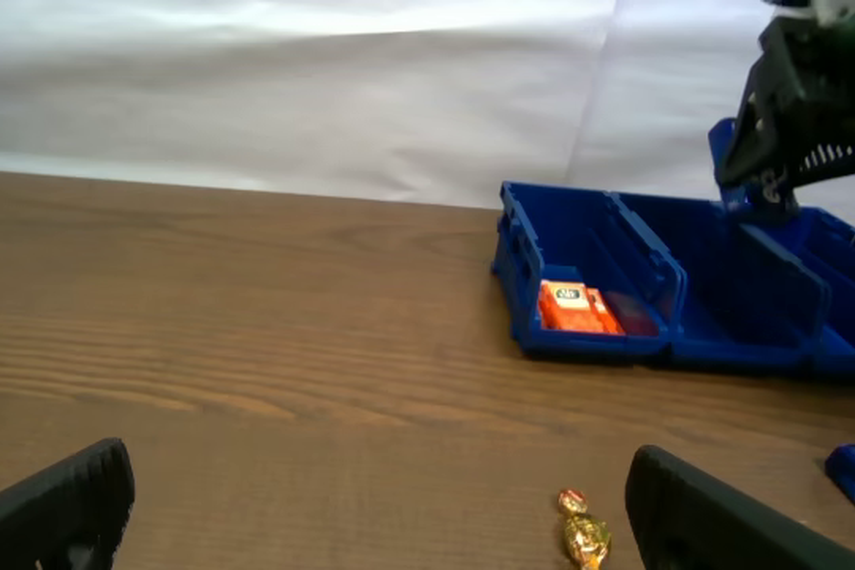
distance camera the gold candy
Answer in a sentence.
The camera sees the gold candy at a depth of 25.2 cm.
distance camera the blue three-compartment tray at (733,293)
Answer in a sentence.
The camera sees the blue three-compartment tray at a depth of 42.3 cm.
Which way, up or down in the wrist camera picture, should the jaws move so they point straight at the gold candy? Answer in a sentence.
Pointing the TCP at the gold candy means moving it in the image down.
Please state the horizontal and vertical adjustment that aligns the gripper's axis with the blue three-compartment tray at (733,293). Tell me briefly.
Move 28.3 cm right and 12.1 cm down.
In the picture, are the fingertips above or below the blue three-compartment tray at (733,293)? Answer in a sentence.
In the picture, the fingertips are below the blue three-compartment tray at (733,293).
